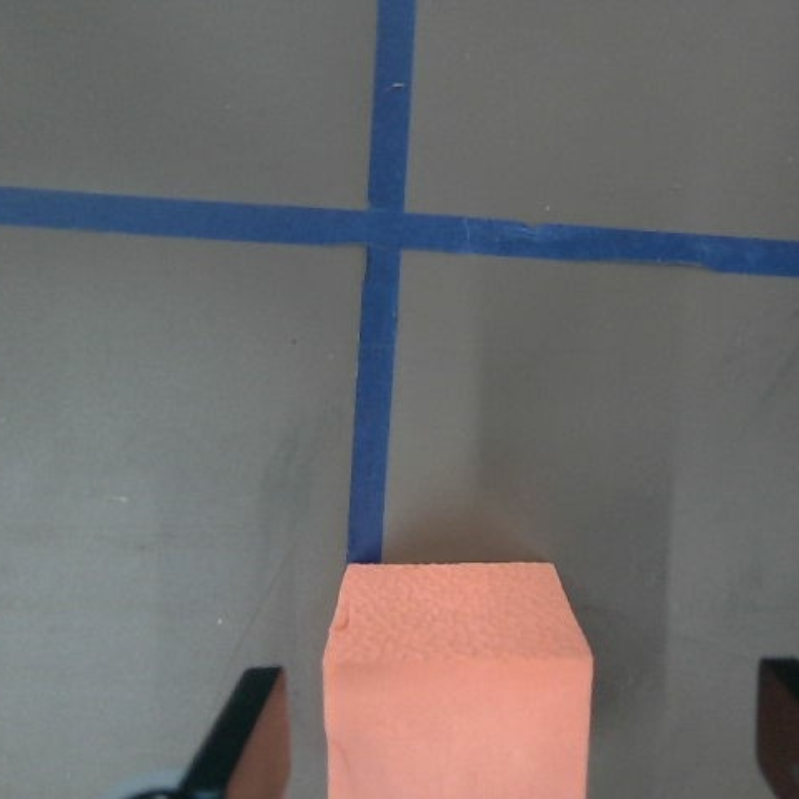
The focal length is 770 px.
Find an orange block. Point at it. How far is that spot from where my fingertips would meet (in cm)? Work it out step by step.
Where the fingertips would meet: pixel (517, 680), depth ≈ 16.0 cm
Orange block: pixel (458, 665), depth ≈ 16.7 cm
Ahead = object depth − fingertip depth = 16.7 − 16.0 = 0.7 cm
Right of the fingertips ≈ -1.2 cm
Down from the fingertips ≈ -0.1 cm
Straight-line distance = √(ahead² + right² + down²) = √(0.7² + (-1.2)² + (-0.1)²) = 1.4 cm
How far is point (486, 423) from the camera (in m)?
0.216
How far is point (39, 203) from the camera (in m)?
0.204
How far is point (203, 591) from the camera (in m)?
0.219
